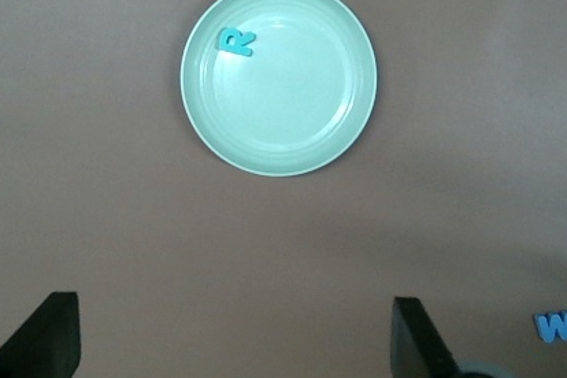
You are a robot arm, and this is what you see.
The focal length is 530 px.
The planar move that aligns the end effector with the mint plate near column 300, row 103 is 4.2 centimeters right and 4.7 centimeters up.
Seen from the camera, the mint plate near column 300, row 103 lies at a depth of 56.2 centimeters.
